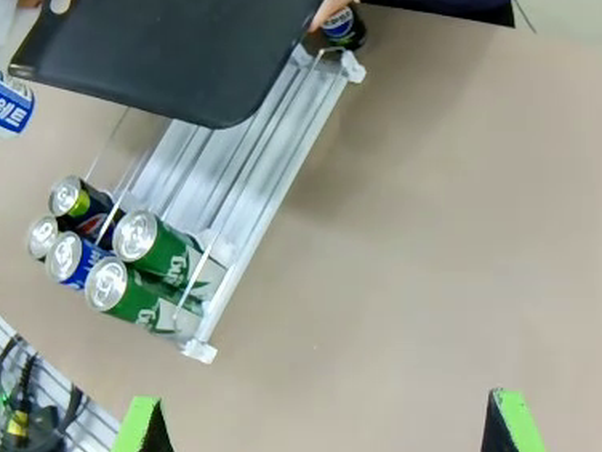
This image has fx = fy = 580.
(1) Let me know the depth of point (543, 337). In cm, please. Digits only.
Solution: 47.7
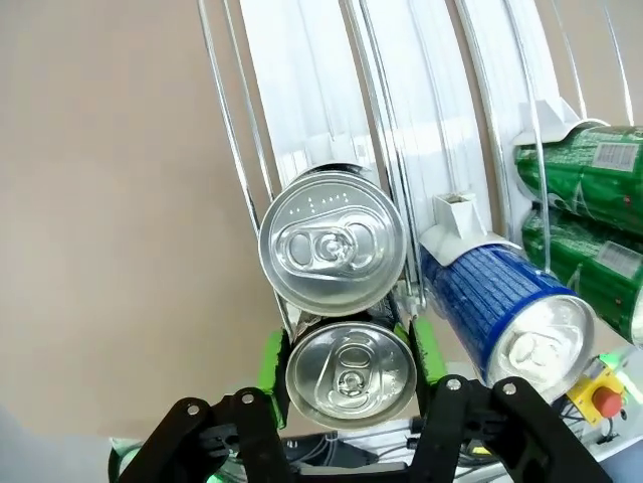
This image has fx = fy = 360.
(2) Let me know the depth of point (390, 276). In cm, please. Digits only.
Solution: 12.6
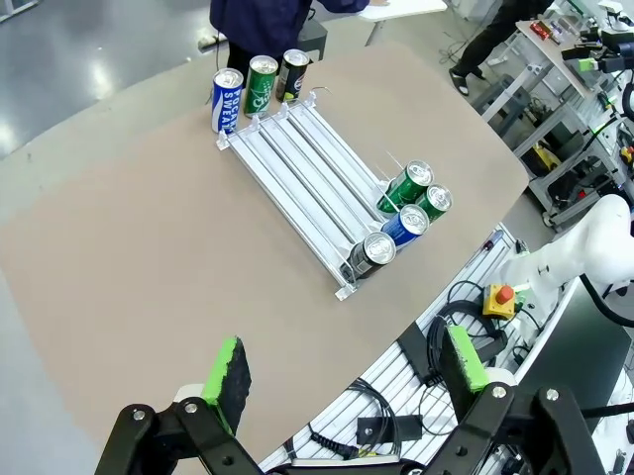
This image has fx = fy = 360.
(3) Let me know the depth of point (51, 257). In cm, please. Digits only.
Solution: 50.0
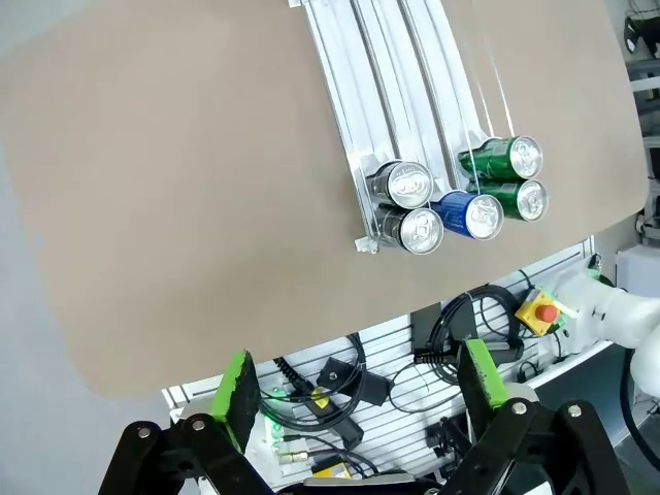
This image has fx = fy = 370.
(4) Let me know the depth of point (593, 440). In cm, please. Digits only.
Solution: 7.3
